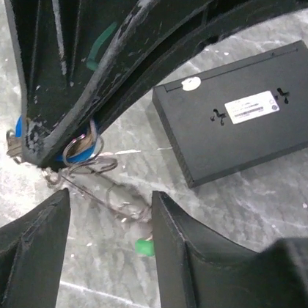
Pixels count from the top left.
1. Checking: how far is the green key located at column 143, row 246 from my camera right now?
27.9 cm
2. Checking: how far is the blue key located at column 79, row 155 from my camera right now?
12.2 cm
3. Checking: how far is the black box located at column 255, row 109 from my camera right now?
30.4 cm
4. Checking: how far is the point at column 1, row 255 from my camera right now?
7.0 cm
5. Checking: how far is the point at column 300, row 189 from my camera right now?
30.7 cm
